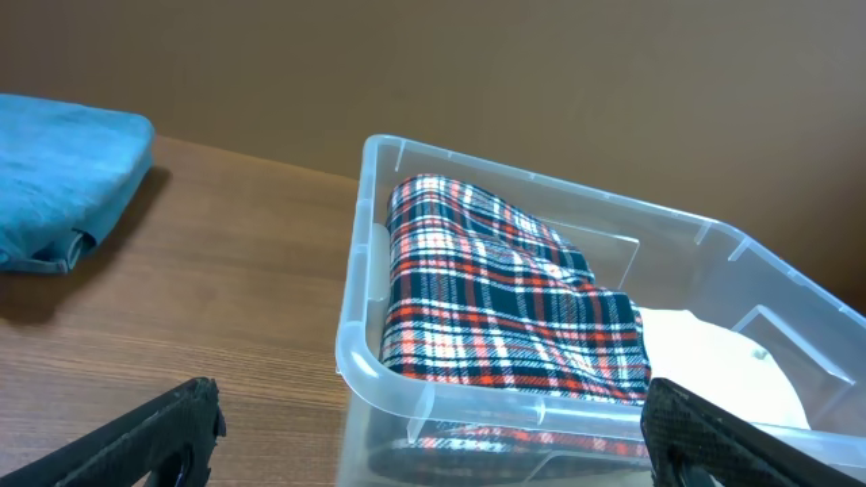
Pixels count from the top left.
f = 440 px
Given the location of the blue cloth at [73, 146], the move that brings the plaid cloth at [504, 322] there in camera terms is 35.5 centimeters to the left, 12.9 centimeters up and 13.4 centimeters forward.
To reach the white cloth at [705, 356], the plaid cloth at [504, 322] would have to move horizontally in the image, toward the right.
